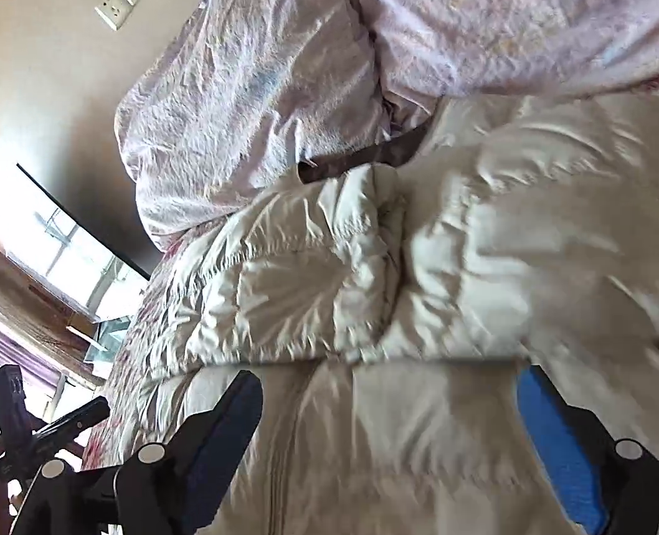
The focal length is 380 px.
The spot at pixel (272, 301) has a depth from the camera of 11.3 in.
The distance from the camera to the spot at pixel (378, 476) is 7.3 in.
The spot at pixel (454, 293) appears at a camera distance of 7.7 in.
In the comparison between the spot at pixel (151, 96) and the spot at pixel (630, 107), the closer to the camera is the spot at pixel (630, 107).
Given the spot at pixel (381, 279) and the spot at pixel (282, 218), the farther one from the lens is the spot at pixel (282, 218).
The Euclidean distance from the spot at pixel (378, 476) to the spot at pixel (454, 293) measures 4.3 in.
